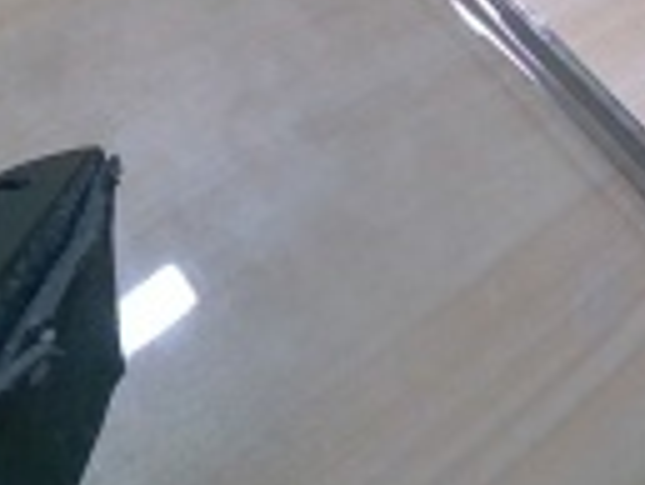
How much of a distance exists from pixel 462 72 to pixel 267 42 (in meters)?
0.040

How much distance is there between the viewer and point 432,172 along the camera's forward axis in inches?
7.87

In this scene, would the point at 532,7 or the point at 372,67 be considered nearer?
the point at 372,67

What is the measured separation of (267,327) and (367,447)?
0.080 feet

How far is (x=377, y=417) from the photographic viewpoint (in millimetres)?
175

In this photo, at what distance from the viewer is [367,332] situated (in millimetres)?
181

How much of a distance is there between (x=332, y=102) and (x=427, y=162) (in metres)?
0.021

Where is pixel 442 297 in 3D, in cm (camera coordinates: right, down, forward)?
(2.1, 0.9, 18.8)

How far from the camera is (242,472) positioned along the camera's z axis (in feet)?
0.539

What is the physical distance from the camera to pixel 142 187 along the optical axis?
18.0cm

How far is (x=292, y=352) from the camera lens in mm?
175

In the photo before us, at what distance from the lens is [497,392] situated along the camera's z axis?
18.3cm

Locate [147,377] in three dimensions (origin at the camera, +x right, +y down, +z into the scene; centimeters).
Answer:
(-2.6, 2.0, 16.6)

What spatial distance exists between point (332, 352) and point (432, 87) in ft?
0.198

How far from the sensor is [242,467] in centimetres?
16.5

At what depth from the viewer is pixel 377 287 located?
0.185 meters

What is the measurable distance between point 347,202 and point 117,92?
0.145 feet

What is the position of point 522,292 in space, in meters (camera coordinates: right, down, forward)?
(0.036, 0.009, 0.194)

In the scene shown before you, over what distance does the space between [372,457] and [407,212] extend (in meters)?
0.045
